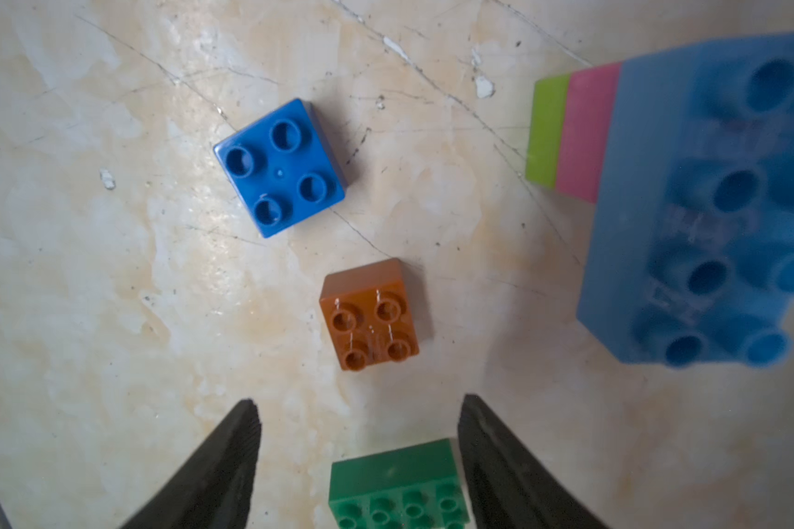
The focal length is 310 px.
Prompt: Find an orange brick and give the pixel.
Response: (x=370, y=314)

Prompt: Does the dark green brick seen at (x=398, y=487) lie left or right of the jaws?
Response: right

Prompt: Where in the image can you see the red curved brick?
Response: no red curved brick in view

